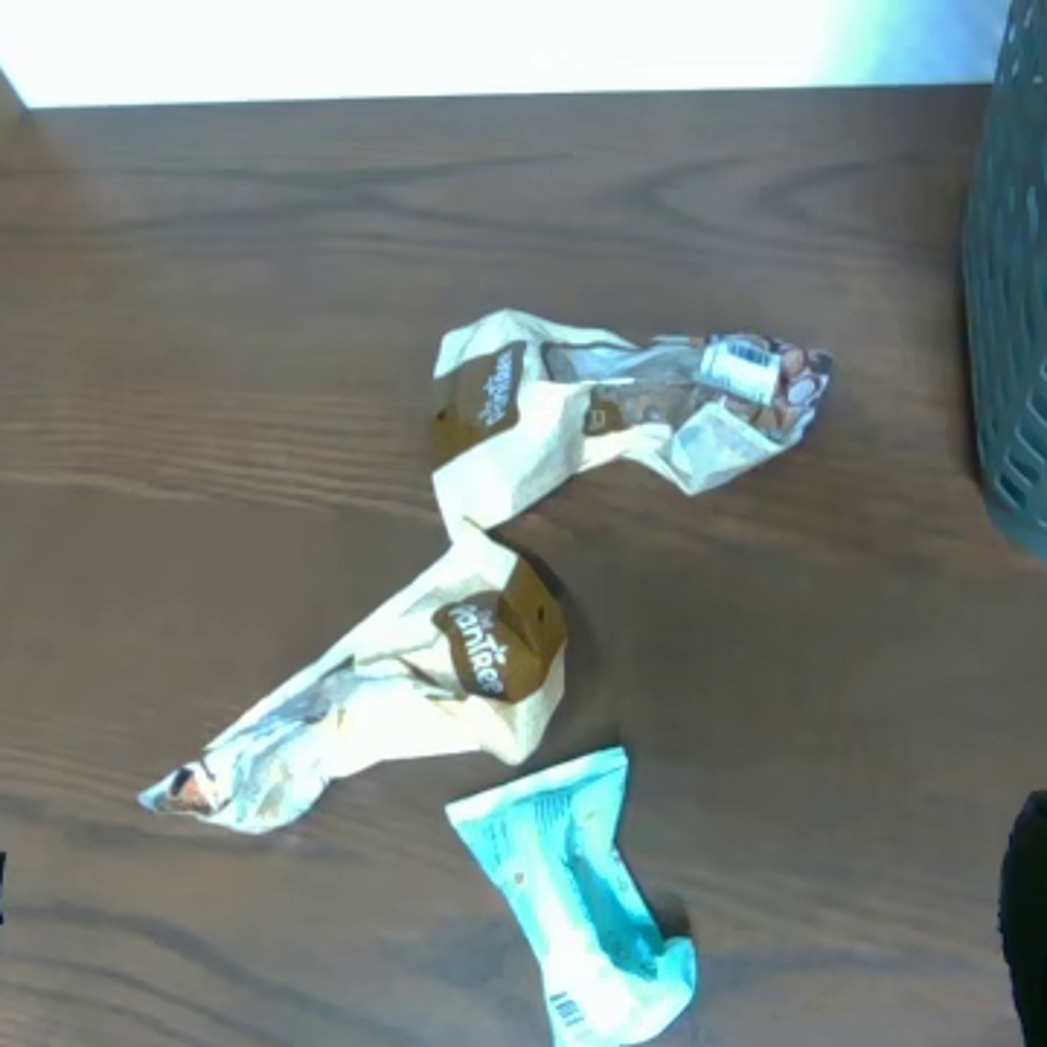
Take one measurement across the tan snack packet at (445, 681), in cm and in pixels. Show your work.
Physical size ~ 17.7 cm
Endpoints: (267, 830), (551, 594)
Apparent size = sqrt((551 - 267)**2 + (830 - 594)**2) = 369 px
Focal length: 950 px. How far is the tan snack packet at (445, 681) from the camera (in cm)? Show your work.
Distance from the camera = focal length * physical size / apparent size = 950 * 17.7 / 369 = 45.6 cm
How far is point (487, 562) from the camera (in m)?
0.49
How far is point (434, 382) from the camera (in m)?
0.57
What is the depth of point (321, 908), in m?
0.45
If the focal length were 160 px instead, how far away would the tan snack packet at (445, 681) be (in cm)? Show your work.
Distance from the camera = focal length * physical size / apparent size = 160 * 17.7 / 369 = 7.7 cm
